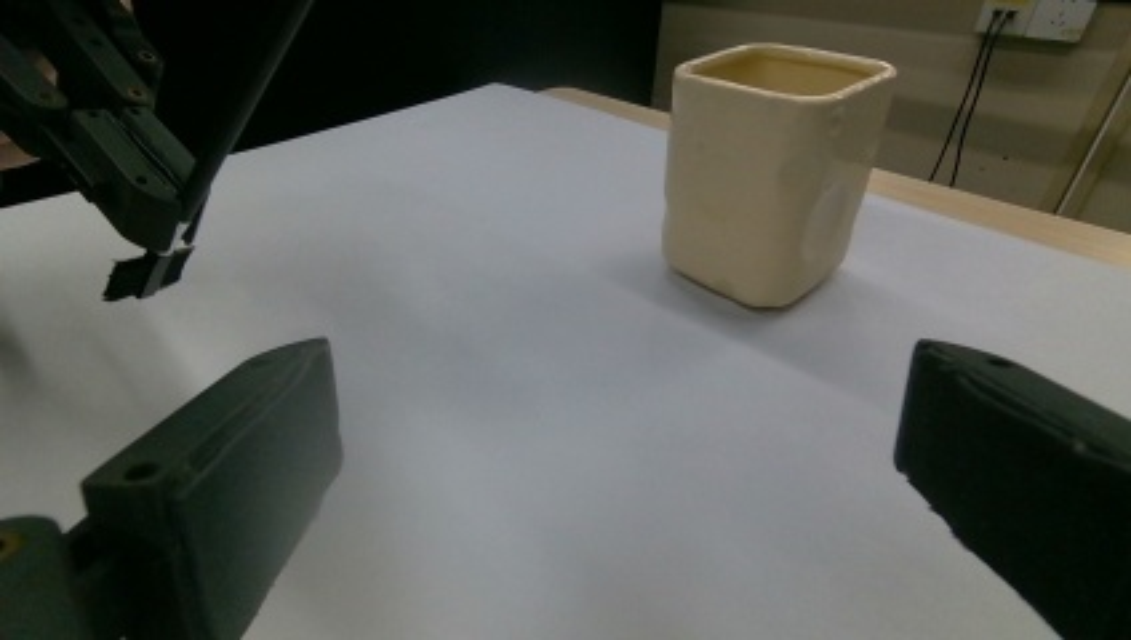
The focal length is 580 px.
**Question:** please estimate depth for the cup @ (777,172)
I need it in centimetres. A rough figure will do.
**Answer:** 25 centimetres

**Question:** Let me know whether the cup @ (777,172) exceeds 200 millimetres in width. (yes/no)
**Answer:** No

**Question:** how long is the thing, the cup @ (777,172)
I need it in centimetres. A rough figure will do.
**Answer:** 14 centimetres

